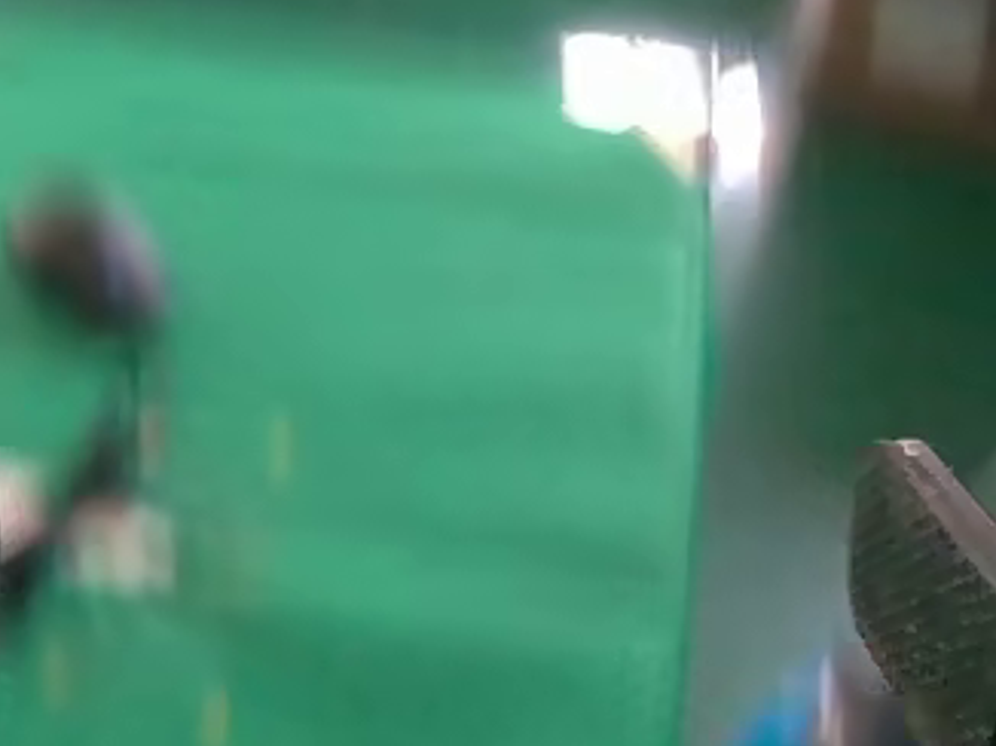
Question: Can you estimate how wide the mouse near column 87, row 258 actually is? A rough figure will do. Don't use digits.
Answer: Sixty millimetres.

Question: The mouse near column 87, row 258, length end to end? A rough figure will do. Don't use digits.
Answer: Ninety-three millimetres.

